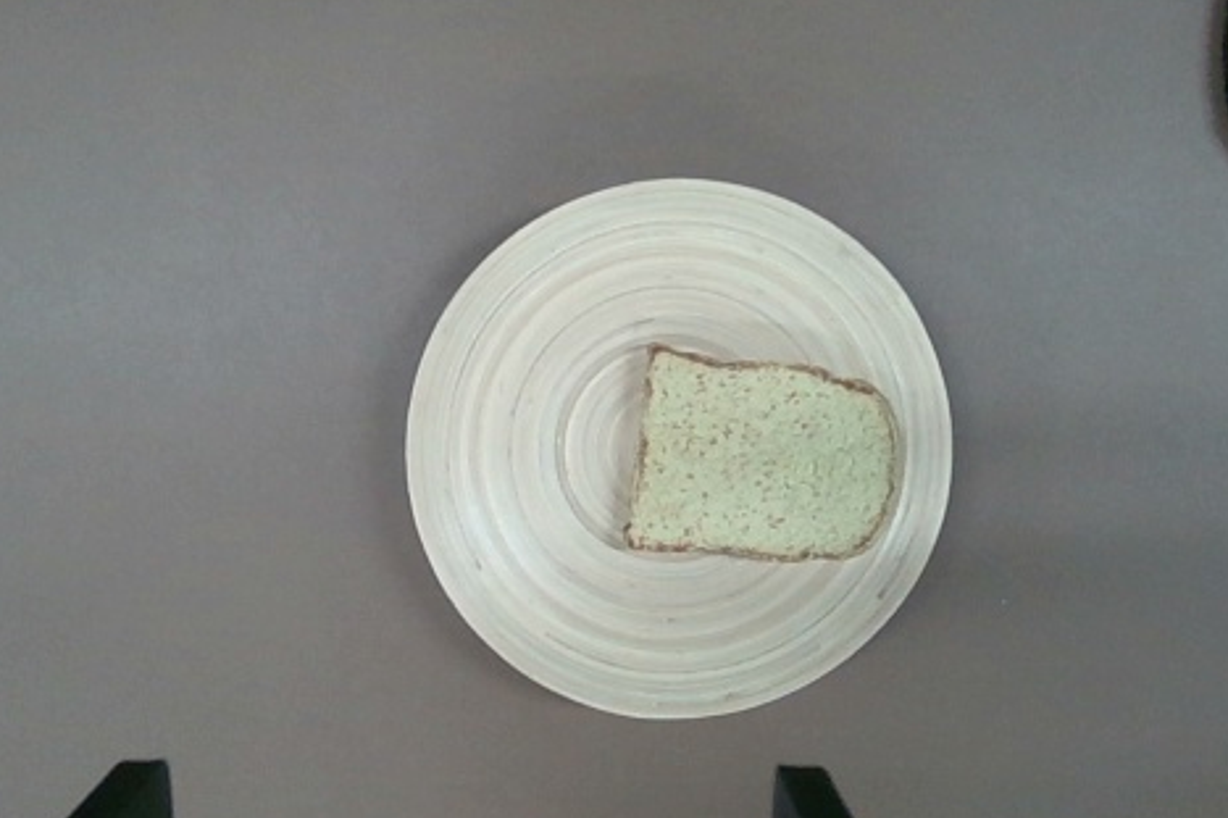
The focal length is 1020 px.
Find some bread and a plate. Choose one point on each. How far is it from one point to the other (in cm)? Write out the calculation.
Bread: at (771, 461), depth ≈ 57.6 cm
Plate: at (690, 264), depth ≈ 57.8 cm
Difference across the image ≈ 12.1 cm
Depth difference = 57.8 − 57.6 = 0.2 cm
Total distance = √(difference across the image² + depth difference²) = √(12.1² + 0.2²) = 12.1 cm
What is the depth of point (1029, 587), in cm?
61.3
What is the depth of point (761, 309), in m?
0.58
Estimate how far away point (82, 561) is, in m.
0.62
